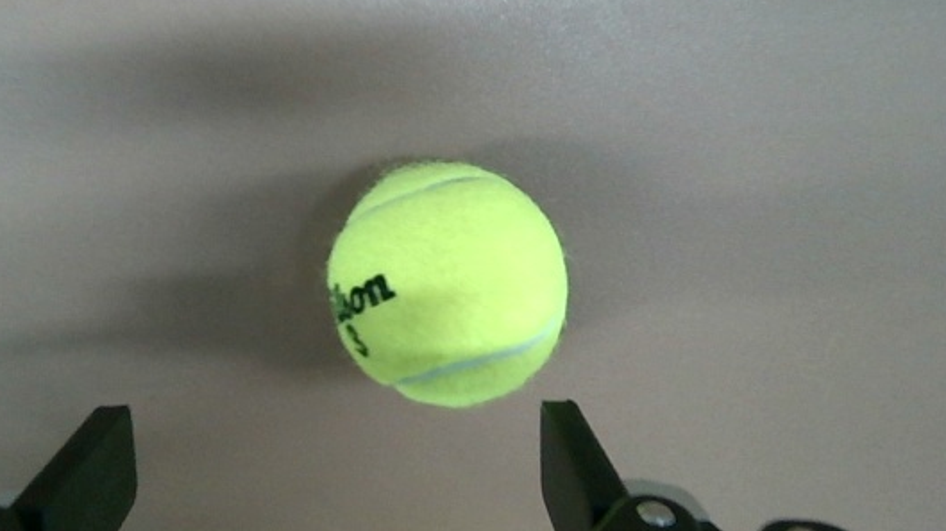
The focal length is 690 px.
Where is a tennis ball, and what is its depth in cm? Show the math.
Position in the image: (447, 283)
Edges: (342, 231), (558, 339)
Apparent span = sqrt((558 - 342)**2 + (339 - 231)**2) = 241 px
Real span ~ 6.5 cm
Distance from the camera = focal length * real span / apparent span = 690 * 6.5 / 241 = 18.6 cm
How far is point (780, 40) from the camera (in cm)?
21.9
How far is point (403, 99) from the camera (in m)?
0.224
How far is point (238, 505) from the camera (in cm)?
25.2
